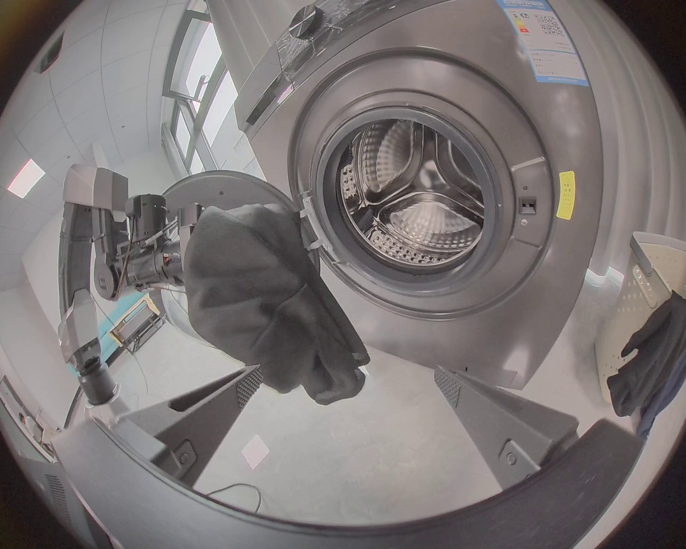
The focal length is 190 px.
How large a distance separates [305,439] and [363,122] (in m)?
0.717

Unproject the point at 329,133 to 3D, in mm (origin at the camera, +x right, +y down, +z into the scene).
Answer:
(-23, -223, 250)

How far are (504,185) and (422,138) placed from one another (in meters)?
0.331

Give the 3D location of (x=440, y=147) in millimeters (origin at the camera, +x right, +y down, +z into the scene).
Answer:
(238, -311, 372)

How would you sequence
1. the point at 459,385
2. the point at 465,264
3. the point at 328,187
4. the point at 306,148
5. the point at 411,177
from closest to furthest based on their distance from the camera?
the point at 459,385
the point at 465,264
the point at 306,148
the point at 328,187
the point at 411,177

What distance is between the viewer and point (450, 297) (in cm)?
29.9

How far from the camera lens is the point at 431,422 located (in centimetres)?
35.4

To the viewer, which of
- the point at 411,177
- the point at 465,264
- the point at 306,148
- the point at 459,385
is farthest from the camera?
the point at 411,177

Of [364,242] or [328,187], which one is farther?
[364,242]

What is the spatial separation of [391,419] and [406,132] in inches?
29.81

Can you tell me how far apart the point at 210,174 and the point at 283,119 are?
0.578ft

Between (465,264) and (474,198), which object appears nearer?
(465,264)

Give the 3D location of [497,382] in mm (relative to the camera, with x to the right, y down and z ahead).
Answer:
(374, 264, 327)

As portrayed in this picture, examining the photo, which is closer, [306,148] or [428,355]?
[306,148]

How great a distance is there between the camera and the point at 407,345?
0.458 meters

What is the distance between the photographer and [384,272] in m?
0.393

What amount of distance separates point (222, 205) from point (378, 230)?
48.4cm

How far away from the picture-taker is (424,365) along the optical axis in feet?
1.544

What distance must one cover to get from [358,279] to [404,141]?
394 mm

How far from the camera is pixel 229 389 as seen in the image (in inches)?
2.58

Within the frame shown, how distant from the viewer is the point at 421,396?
42.0 cm

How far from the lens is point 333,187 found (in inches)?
14.11

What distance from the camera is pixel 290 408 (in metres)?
0.509
